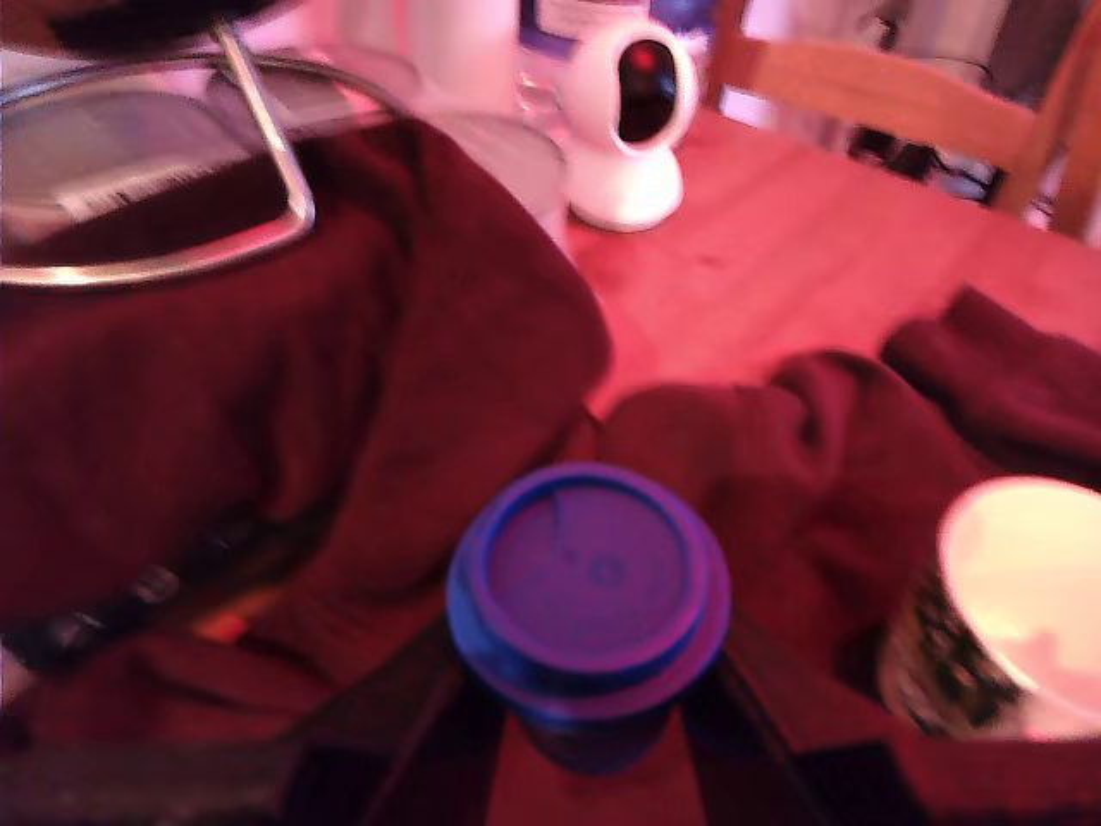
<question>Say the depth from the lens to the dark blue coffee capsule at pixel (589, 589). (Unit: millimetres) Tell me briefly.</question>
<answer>About 90 millimetres.</answer>
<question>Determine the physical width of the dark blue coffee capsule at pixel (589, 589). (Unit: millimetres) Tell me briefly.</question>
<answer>I'd estimate 32 millimetres.</answer>
